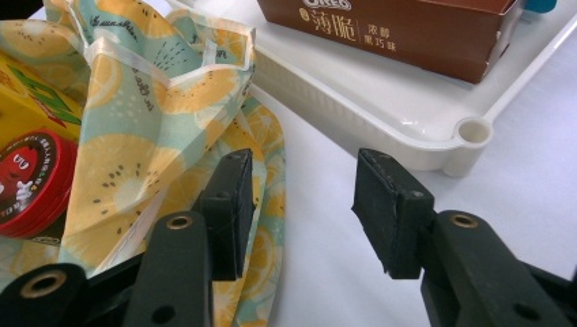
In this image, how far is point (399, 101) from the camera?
197mm

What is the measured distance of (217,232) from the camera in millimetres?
74

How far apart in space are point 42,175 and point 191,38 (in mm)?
159

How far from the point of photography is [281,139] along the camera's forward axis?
0.672ft

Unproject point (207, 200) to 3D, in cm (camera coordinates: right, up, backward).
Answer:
(-2.0, -0.9, -7.3)

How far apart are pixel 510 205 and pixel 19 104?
0.285 meters

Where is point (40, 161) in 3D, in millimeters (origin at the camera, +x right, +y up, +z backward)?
(-135, 1, -160)

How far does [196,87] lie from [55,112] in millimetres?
142

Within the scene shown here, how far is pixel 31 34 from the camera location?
196 mm

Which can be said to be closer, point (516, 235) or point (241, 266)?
point (241, 266)

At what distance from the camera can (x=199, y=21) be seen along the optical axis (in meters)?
0.235

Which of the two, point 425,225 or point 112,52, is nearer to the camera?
point 425,225

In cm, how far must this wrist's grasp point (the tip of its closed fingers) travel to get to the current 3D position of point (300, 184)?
8.0

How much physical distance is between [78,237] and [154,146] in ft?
0.137

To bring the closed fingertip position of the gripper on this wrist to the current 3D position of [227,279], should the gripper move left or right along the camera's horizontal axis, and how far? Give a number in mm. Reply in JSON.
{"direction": "left", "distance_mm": 25}

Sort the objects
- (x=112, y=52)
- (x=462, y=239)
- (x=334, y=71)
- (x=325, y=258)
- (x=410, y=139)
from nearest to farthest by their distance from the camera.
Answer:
1. (x=462, y=239)
2. (x=112, y=52)
3. (x=410, y=139)
4. (x=325, y=258)
5. (x=334, y=71)

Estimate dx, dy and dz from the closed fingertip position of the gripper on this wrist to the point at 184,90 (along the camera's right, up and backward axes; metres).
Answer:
(-0.056, 0.039, -0.021)

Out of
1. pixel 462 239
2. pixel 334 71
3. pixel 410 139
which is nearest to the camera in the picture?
pixel 462 239

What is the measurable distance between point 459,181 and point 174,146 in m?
0.149

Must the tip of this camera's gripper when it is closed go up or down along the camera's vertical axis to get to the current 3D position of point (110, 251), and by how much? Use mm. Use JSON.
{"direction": "down", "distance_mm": 19}

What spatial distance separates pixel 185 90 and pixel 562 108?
0.204 m

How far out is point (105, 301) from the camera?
0.198 feet

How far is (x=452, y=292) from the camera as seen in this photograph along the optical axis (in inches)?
2.56

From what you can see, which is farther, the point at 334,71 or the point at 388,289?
the point at 334,71

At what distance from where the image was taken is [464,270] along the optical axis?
2.19 inches

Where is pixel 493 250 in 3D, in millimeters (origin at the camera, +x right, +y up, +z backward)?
(42, -18, -60)

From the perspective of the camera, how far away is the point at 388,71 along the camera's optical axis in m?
0.210
